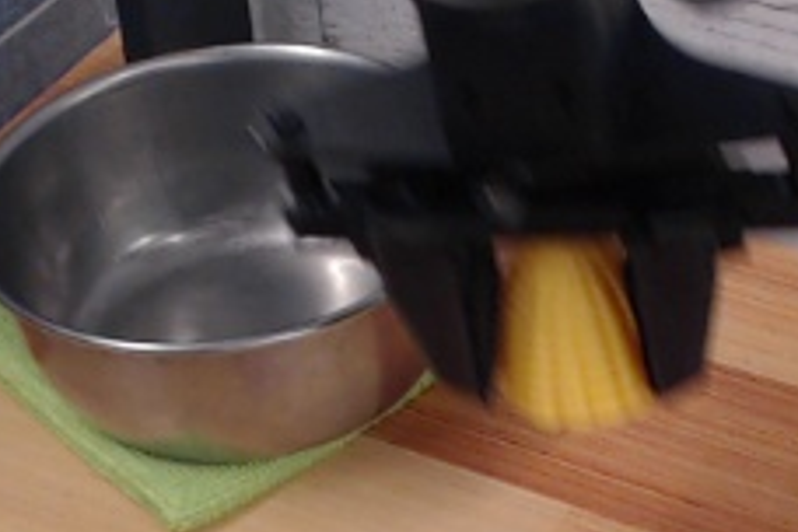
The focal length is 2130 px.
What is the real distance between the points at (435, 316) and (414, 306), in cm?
0.5
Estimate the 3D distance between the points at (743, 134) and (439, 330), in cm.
7.4
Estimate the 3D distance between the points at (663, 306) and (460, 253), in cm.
3.9
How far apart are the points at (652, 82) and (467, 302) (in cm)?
5.7
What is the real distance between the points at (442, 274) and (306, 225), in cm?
2.9
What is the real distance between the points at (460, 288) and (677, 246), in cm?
4.4
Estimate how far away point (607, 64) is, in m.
0.36
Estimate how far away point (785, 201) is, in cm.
38.1
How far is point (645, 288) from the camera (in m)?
0.39
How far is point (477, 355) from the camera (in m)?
0.42
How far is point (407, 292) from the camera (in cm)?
39.7
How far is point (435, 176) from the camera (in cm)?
39.4
